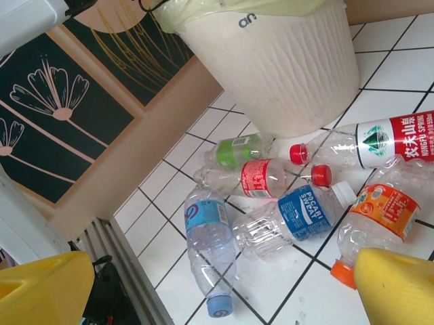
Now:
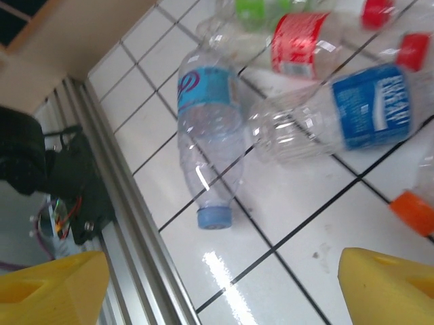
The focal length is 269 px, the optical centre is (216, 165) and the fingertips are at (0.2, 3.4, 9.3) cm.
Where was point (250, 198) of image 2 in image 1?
[245, 288]
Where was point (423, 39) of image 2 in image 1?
[323, 168]
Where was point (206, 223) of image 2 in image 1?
[214, 310]
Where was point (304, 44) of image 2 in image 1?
[259, 179]
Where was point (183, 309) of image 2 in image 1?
out of view
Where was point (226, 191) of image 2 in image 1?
[226, 285]
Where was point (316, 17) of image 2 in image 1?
[263, 162]
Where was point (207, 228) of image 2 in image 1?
[216, 315]
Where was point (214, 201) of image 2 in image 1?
[218, 292]
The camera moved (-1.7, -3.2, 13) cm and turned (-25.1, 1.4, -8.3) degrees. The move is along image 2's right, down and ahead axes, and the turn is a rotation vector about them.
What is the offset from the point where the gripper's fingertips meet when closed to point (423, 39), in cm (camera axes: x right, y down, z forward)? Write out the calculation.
In image 1: (323, 168)
Lens distortion: small
Corrected for the turn = (323, 168) rotated by (25.1, -1.4, 8.3) degrees = (331, 61)
Parallax in x = 331 − 423 = -92 px
Pixels from centre = 331 − 216 = 115 px
Depth = (focal length × move right − pixels from centre × move ahead) ÷ parallax = (269 × (-1.7) − 115 × 13) ÷ (-92) = (-457.3 − 1495) ÷ (-92) = -1952.3 ÷ (-92) = 21.2 cm
Right of the camera ≈ 16.5 cm
Down from the camera ≈ -10.1 cm
Offset = (right, down, depth) − fingertips = (16.5, -10.1, 21.2) − (0.2, 3.4, 9.3) = (16.3, -13.5, 11.9) cm
Between the fingers? no
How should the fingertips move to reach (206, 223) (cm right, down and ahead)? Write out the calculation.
In image 1: (214, 310)
Lens distortion: small
Corrected for the turn = (214, 310) rotated by (25.1, -1.4, 8.3) degrees = (197, 179)
Parallax in y = 179 − 223 = -44 px
Pixels from centre = 179 − 165 = 14 px
Depth = (focal length × move down − pixels from centre × move ahead) ÷ parallax = (269 × (-3.2) − 14 × 13) ÷ (-44) = (-860.8 − 182) ÷ (-44) = -1042.8 ÷ (-44) = 23.7 cm
Right of the camera = (x − centre x) × depth ÷ focal length = (206 − 216) × 23.7 ÷ 269 = -0.9 cm
Down from the camera = (y − centre y) × depth ÷ focal length = (223 − 165) × 23.7 ÷ 269 = 5.1 cm
Offset = (right, down, depth) − fingertips = (-0.9, 5.1, 23.7) − (0.2, 3.4, 9.3) = (-1.1, 1.7, 14.4) cm
Between the fingers? no
